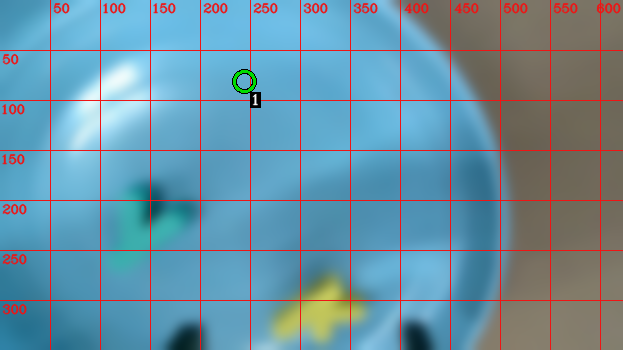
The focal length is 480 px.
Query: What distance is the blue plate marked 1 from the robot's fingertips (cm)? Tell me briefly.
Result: 9.1 cm from the fingertips.
